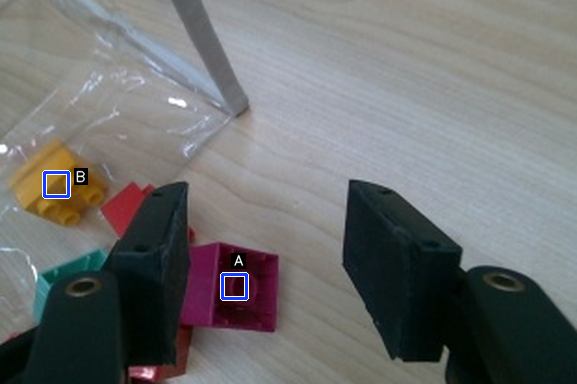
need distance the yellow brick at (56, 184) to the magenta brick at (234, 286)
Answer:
around 92 millimeters
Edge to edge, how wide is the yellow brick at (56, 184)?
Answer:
around 32 millimeters
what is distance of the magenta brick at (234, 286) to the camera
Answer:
around 160 millimeters
